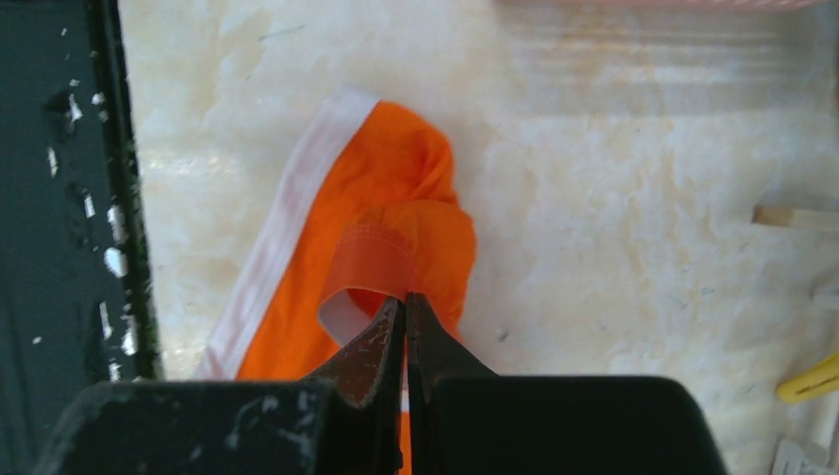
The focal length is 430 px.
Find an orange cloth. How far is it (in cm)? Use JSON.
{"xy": [386, 244], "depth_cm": 16.4}
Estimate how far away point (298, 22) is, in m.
0.180
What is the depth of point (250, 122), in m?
0.181
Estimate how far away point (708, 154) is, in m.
0.255
